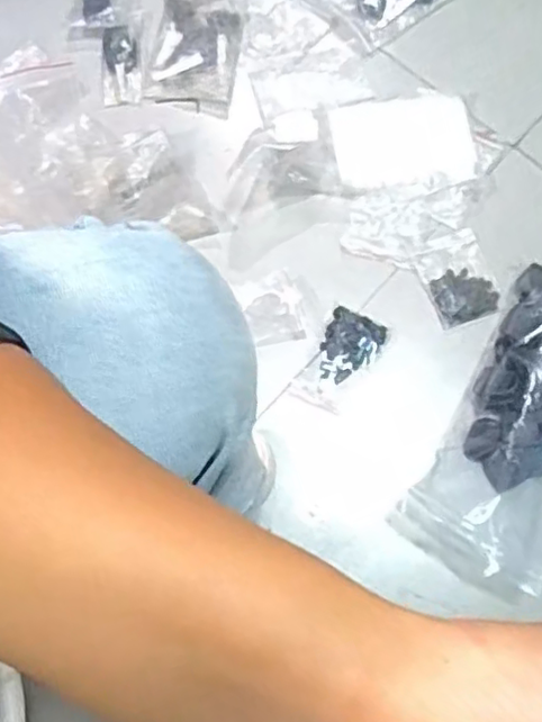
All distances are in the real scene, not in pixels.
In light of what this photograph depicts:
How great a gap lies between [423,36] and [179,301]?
0.678m

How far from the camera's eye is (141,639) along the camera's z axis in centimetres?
15.9

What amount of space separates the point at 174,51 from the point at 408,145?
0.272 meters

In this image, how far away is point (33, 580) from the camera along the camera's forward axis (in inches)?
6.40

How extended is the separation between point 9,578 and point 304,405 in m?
0.521

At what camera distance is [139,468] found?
0.603 feet

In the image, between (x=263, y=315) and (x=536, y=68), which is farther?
(x=536, y=68)

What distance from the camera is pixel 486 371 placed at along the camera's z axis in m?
0.647

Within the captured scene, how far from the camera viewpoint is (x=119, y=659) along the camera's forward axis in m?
0.161

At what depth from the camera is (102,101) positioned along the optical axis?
0.774 meters

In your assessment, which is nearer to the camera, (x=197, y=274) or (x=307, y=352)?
(x=197, y=274)

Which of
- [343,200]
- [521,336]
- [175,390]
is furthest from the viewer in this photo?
[343,200]

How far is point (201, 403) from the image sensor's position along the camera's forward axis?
233 mm

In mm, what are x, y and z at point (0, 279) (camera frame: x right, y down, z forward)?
(-84, -26, 226)

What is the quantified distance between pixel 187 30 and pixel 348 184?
0.821 feet

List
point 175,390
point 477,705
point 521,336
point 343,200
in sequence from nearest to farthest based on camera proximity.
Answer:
point 477,705 → point 175,390 → point 521,336 → point 343,200

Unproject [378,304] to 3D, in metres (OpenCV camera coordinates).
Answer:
(0.105, -0.055, 0.692)

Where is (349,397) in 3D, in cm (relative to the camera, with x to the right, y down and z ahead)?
(7.4, 3.5, 68.0)

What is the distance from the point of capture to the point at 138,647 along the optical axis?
160mm

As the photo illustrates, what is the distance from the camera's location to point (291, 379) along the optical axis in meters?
0.680

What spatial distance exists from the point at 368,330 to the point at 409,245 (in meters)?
0.099

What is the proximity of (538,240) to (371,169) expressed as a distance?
7.25 inches

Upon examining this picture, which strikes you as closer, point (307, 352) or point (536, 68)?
point (307, 352)
